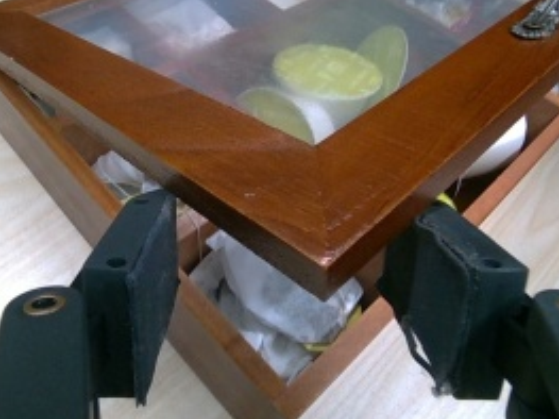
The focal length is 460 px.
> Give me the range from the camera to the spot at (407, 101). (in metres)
Approximately 0.099 metres.
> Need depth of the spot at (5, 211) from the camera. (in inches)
Its depth is about 7.6 inches.
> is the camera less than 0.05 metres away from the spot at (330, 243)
no
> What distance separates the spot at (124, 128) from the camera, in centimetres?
Approximately 9.8 centimetres.
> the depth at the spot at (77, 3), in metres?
It's 0.197 metres away.
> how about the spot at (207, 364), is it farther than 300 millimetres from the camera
no
